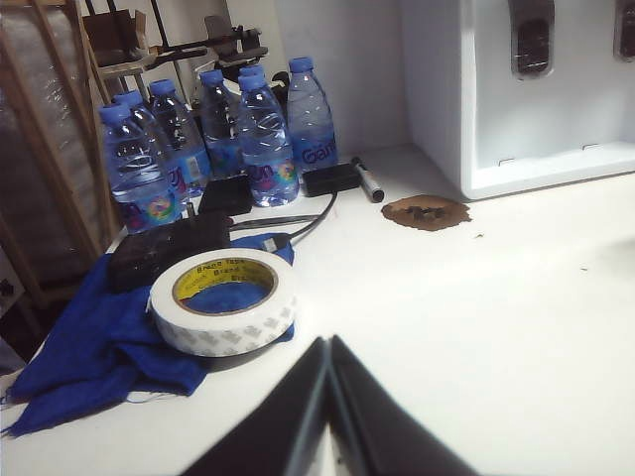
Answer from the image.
The tape roll located at (210, 334): how wide? No need to be exact.
111 mm
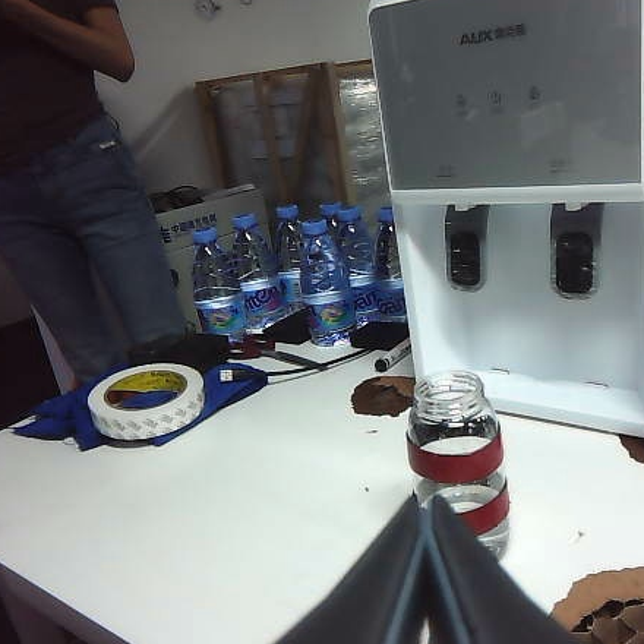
The bottle located at (324, 277): how wide? No need to be exact.
60 mm
